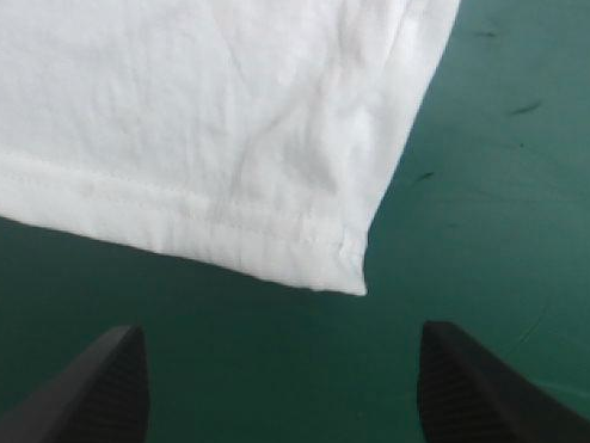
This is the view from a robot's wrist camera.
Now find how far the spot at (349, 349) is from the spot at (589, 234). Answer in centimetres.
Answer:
7.9
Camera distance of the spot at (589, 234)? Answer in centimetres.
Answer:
17.8
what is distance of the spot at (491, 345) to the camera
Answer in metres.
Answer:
0.191
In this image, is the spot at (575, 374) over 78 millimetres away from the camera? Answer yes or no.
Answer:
Yes.
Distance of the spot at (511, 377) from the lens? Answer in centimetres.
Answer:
9.6
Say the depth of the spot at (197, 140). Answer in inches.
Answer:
6.5
